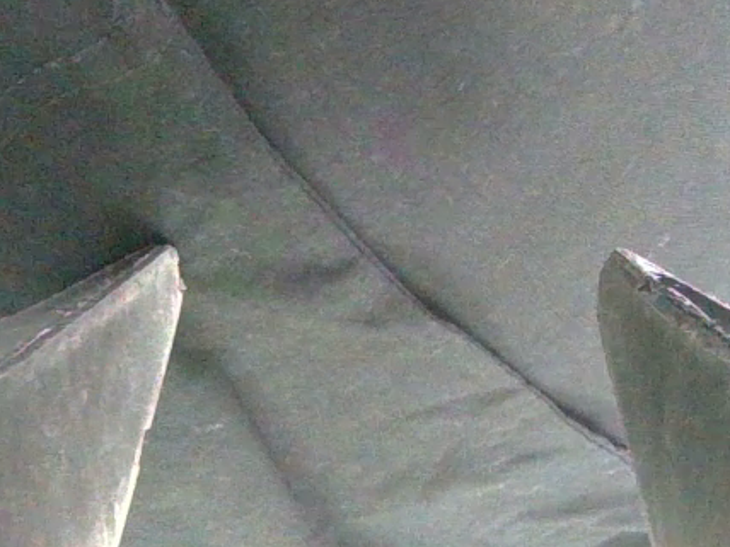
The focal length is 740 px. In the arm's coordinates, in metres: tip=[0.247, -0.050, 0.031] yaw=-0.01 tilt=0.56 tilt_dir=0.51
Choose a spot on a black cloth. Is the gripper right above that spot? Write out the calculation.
Black cloth: at (592, 9)
Going straight down, the gripper lands at: (337, 217)
Offset right in the image ~ 0.065 m
Offset up in the image ~ 0.037 m
Image right, in the arm's axes = (cos(yaw), sin(yaw)) = (cos(-0.01), sin(-0.01)) = (1.000, -0.010)
Image up, in the arm's axes = (-sin(yaw), cos(yaw)) = (0.010, 1.000)
Move = offset right * image right + offset up * image up = 0.065 * (1.000, -0.010) + 0.037 * (0.010, 1.000) = (0.065, 0.036) m
New position = tip + move = (0.247, -0.050) + (0.065, 0.036) = (0.312, -0.014) m
Distance to move = sqrt(0.065**2 + 0.036**2) = 0.074 m
Lined up (within 0.02 m)? 0.074 >= 0.02, so no
